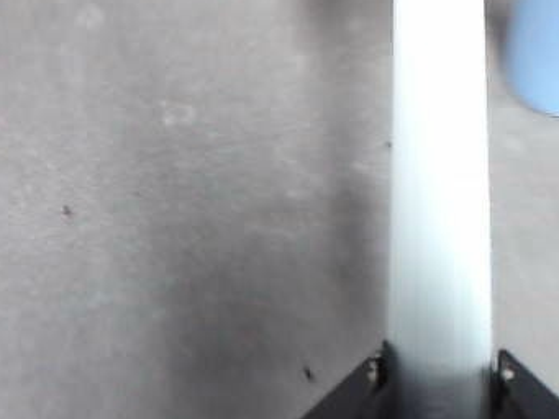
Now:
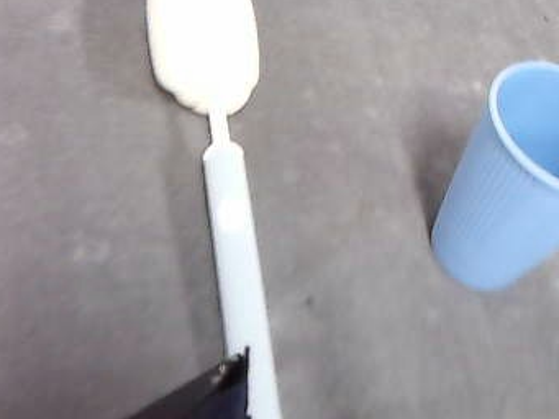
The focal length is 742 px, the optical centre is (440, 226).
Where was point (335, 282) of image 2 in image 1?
hidden
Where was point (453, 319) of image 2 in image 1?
[535, 147]
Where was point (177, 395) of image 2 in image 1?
on the gripper
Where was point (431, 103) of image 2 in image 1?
out of view
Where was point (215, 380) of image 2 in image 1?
on the gripper
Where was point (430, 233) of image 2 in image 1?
[503, 66]
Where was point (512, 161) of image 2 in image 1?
out of view
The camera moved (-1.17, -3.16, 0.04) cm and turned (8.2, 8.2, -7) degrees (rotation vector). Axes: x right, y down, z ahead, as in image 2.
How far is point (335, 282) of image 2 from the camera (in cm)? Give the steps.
Match in image 1: hidden, so can't triangulate
Depth by eye ≈ 37.5 cm
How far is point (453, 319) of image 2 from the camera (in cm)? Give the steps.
Match in image 1: (535, 147)
Lens distortion: small
With the camera's turn undone = (535, 147) rotated by (-8.2, -8.2, 7) degrees = (431, 259)
Parallax in y = 259 − 319 = -60 px
Pixels from centre = 259 − 226 = 33 px
Depth = (focal length × move down − pixels from centre × move ahead) / parallax = (742 × (-3.16) − 33 × 0.04) / (-60) = (-2344.72 − 1.32) / (-60) = -2346.04 / (-60) = 39.1 cm
